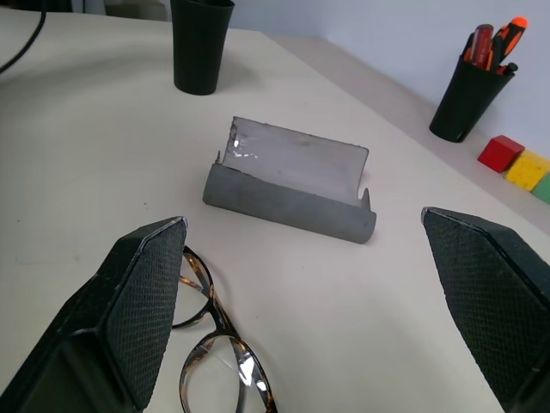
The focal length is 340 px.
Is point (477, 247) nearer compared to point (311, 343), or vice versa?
point (477, 247)

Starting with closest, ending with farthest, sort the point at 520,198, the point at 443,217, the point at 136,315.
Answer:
the point at 136,315 < the point at 443,217 < the point at 520,198

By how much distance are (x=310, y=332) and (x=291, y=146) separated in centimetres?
19.8

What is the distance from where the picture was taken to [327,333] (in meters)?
0.230

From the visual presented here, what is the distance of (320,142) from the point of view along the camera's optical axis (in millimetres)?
356

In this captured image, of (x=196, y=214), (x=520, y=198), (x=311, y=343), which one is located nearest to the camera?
(x=311, y=343)

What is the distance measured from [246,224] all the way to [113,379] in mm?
237

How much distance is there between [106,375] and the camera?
0.195 feet

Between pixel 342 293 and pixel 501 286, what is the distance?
0.199 m

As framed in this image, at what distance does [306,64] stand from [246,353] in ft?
2.137

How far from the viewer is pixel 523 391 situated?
62 mm

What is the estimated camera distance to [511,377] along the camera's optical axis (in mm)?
65

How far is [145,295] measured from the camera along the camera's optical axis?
0.070 m

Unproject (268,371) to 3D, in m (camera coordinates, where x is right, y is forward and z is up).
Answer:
(-0.002, 0.203, -0.099)

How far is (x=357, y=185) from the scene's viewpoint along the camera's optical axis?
37.1cm

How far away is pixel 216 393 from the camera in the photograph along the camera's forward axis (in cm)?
18.7

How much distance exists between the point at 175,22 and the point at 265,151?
19.8cm

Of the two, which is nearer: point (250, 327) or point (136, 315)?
point (136, 315)

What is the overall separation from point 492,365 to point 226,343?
0.167 metres

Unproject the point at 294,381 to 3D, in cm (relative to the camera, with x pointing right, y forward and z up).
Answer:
(1.4, 20.1, -10.4)

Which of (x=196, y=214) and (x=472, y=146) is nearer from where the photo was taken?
(x=196, y=214)

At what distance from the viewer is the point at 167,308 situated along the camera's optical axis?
3.29 inches

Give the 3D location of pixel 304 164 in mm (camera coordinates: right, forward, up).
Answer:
(36, 365, 45)
